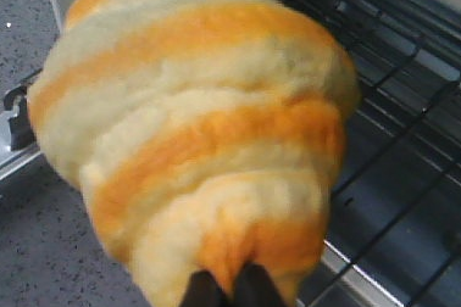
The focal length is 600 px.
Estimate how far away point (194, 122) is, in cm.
11.3
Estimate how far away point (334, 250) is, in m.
0.26
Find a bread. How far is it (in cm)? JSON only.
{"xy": [192, 100], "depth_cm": 11.5}
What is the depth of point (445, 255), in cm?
27.0
